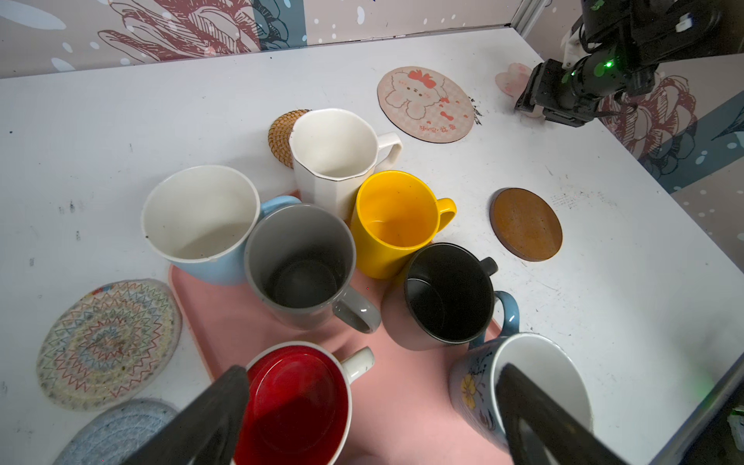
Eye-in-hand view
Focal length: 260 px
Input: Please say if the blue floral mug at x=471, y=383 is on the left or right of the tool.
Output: right
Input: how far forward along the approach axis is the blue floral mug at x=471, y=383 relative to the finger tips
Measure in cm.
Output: 7.7
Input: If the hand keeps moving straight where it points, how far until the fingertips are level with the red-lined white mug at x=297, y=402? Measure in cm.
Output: 8.9
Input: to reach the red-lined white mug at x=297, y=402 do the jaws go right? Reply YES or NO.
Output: NO
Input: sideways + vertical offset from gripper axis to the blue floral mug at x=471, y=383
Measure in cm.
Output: right: 8.5, down: 11.7
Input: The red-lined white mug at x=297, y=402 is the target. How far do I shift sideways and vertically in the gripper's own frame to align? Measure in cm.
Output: left: 6.6, down: 15.8
